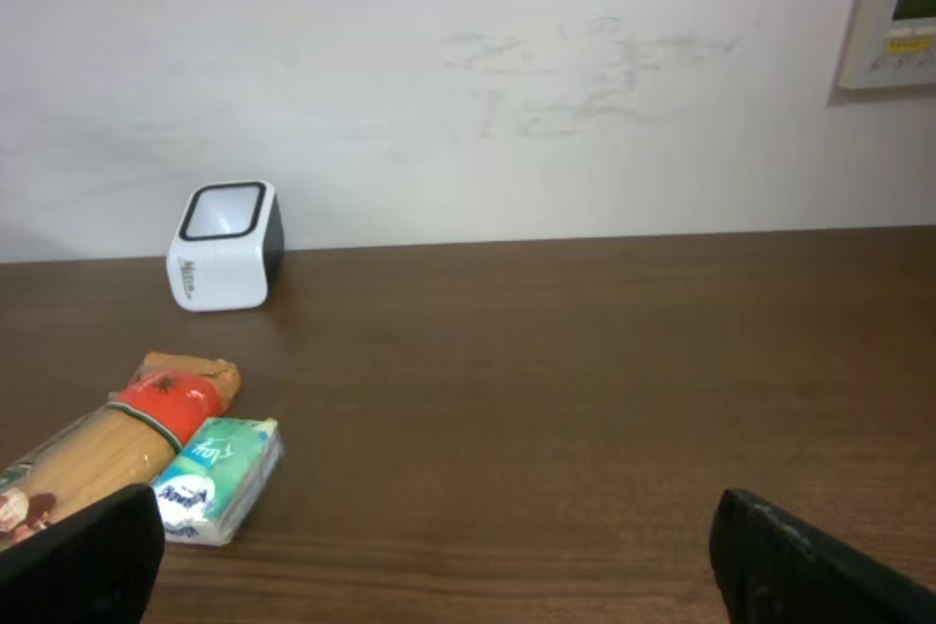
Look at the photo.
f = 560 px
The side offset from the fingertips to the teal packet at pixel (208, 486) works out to 12.1 cm to the left.
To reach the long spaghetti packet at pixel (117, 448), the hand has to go left.
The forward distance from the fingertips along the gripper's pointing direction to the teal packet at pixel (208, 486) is 16.1 cm.
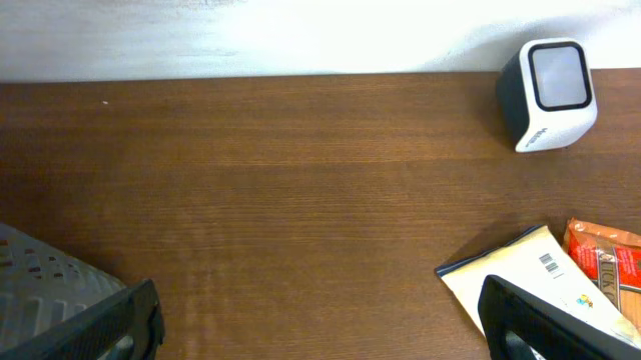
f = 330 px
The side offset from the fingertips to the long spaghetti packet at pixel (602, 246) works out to 31.6 cm to the right.
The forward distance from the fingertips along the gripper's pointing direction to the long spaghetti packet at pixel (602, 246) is 22.3 cm.
